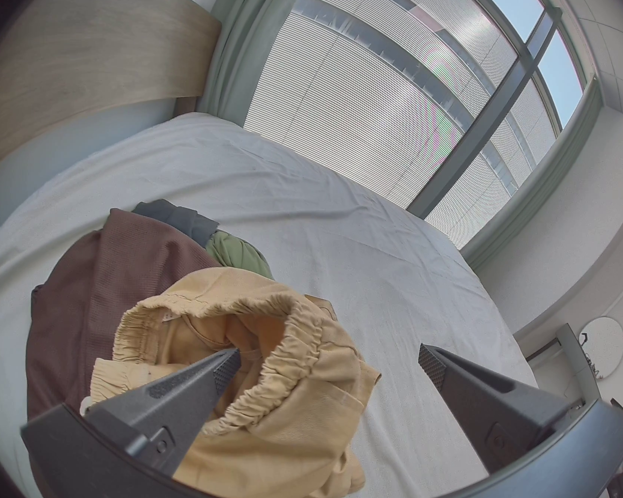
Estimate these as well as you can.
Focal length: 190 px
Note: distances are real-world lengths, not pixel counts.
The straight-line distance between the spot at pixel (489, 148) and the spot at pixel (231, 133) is 169.4 cm.
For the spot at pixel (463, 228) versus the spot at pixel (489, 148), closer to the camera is the spot at pixel (489, 148).
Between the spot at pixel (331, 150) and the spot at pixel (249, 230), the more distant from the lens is the spot at pixel (331, 150).
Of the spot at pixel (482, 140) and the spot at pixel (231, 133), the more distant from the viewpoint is the spot at pixel (482, 140).
